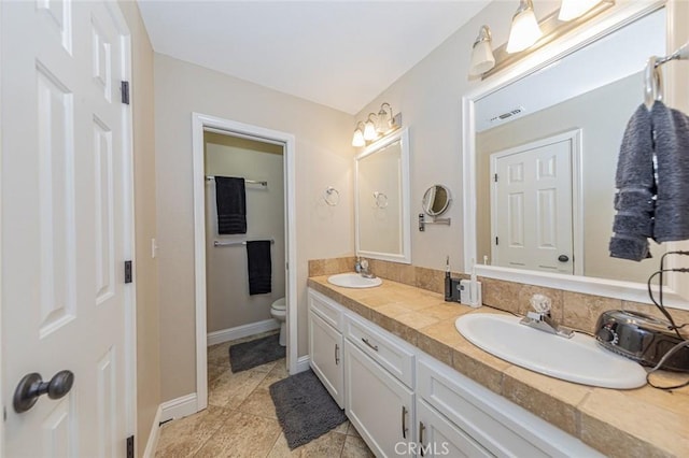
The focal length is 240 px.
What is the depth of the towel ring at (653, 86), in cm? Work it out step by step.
Edges: (652, 56), (652, 106)
Actual span ≈ 14.7 cm
Span in the image = 106 - 56 = 50 px
Distance from the camera = focal length * actual span / span in the image = 240 * 14.7 / 50 = 70.6 cm
